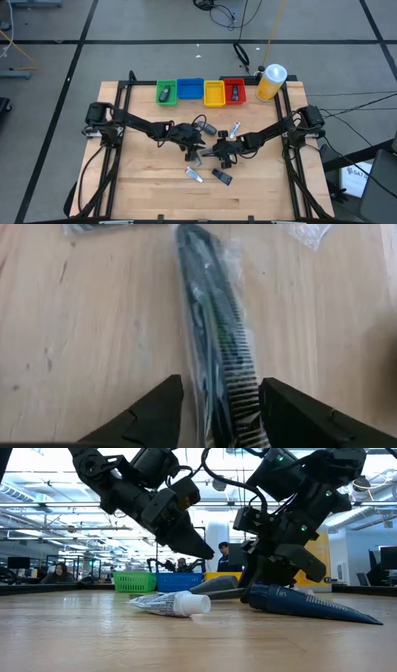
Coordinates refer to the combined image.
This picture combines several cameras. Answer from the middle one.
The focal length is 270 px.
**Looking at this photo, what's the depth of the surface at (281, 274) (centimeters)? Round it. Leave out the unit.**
10

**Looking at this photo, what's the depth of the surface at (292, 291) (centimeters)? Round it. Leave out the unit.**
10

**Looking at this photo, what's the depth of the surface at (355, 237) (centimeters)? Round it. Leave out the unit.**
11

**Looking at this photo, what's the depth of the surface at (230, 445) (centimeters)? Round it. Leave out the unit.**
9

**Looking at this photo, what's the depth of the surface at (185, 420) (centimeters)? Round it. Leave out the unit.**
10

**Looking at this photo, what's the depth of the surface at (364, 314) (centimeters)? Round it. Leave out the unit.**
11

